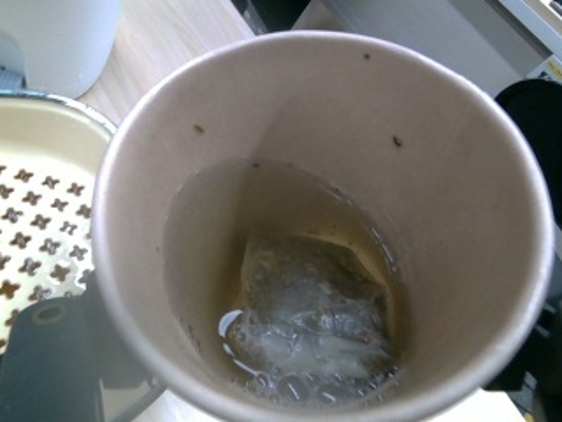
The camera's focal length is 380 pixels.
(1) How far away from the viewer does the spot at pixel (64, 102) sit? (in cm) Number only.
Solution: 16.4
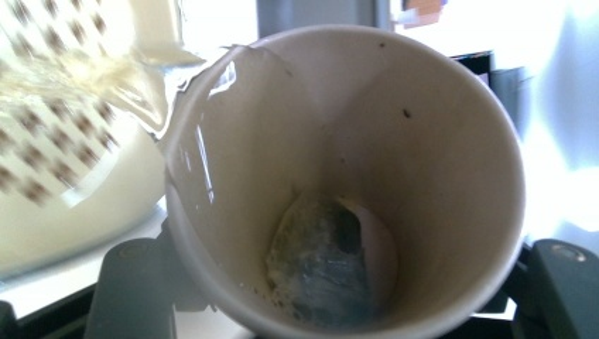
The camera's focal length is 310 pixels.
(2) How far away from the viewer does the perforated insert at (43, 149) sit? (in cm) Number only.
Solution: 11.1
